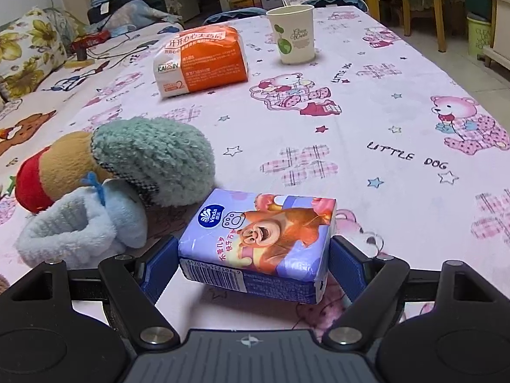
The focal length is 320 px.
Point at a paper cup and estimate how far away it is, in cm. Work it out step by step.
Position in the image: (293, 35)
Opposite edges: (274, 36), (314, 33)
Span in the image = √((314 - 274)² + (36 - 33)²) = 40 px
Real span ≈ 4.6 cm
Depth = focal length × real span / span in the image = 320 × 4.6 / 40 = 36.8 cm
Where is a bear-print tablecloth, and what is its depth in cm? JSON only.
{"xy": [422, 132], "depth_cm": 20.6}
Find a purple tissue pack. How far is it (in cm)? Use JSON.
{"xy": [260, 243], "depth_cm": 10.7}
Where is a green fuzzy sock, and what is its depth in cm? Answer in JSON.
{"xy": [154, 158], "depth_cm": 14.5}
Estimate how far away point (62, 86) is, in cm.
89.9
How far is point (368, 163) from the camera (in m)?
0.19
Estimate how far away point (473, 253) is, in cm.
12.0
